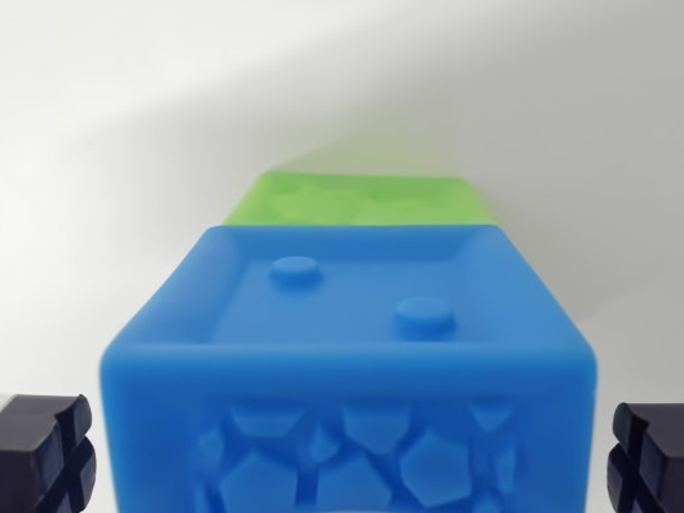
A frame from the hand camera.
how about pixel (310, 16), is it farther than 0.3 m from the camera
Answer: no
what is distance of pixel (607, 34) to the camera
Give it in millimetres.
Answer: About 152 mm.
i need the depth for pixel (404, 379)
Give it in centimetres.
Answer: Looks like 7.1 cm.
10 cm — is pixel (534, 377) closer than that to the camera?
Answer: yes
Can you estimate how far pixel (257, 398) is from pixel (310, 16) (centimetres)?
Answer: It's about 10.8 cm.
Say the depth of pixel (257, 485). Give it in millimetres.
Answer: 76 mm, roughly.
